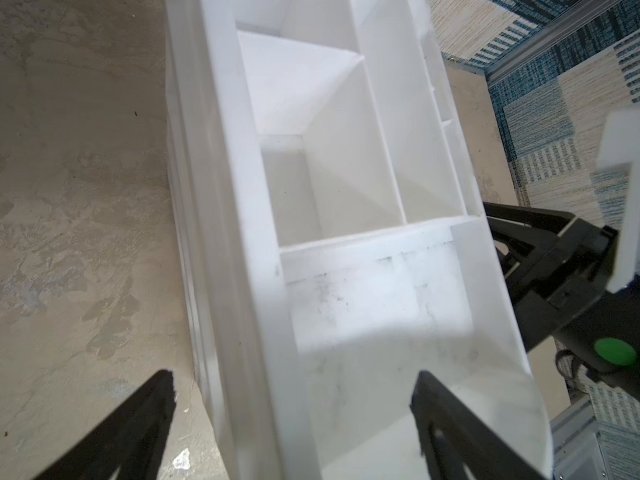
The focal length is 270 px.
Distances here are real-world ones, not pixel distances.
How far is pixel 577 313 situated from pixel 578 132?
655 mm

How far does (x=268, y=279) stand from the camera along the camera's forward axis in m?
0.08

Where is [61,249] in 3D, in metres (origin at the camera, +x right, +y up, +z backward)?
(-0.253, -0.009, -0.240)

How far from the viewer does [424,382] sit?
9.3cm

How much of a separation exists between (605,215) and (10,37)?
0.97m

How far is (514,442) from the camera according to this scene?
5.89 inches

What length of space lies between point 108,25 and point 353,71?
33.1 cm

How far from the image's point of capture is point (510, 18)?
1.911 ft

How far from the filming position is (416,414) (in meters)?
0.10

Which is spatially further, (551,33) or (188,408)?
(551,33)

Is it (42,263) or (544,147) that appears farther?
(544,147)

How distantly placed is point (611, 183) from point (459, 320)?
0.64 m

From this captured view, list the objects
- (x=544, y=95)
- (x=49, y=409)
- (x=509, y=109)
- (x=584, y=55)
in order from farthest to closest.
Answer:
(x=509, y=109) > (x=544, y=95) > (x=584, y=55) > (x=49, y=409)

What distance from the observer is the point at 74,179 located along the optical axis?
0.832ft

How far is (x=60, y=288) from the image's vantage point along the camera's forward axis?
23.6 cm

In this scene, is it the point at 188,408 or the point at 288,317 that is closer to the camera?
the point at 288,317

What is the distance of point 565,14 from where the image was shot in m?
0.60

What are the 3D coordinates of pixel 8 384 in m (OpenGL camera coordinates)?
(-0.268, -0.117, -0.210)

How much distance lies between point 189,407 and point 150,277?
0.438 ft

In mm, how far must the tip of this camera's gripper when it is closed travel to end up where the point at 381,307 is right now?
98

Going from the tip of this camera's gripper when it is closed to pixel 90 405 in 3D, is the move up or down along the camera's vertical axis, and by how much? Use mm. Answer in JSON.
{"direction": "down", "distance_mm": 96}

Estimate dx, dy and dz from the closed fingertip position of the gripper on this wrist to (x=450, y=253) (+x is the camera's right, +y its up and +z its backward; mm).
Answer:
(101, 39, -106)

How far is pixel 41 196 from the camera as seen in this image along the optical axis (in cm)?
23.9

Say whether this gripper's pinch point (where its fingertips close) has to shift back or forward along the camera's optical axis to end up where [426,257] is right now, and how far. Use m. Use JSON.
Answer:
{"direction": "forward", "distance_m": 0.096}

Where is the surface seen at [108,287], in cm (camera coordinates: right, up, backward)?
(-21.4, -4.4, -25.4)

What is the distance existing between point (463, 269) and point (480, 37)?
0.66 m

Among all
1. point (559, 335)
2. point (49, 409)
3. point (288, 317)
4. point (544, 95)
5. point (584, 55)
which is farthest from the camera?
point (544, 95)
